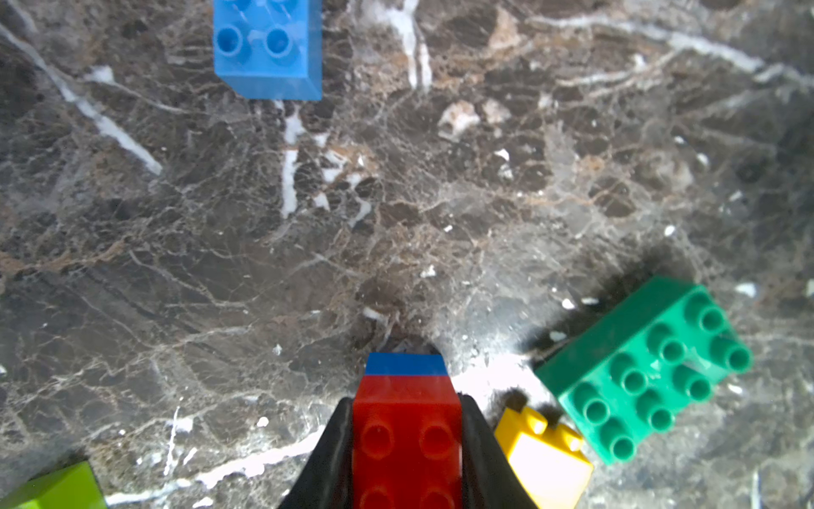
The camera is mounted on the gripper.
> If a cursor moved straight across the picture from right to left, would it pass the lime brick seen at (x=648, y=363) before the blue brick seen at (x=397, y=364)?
Yes
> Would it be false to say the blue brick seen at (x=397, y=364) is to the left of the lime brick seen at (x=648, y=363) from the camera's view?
No
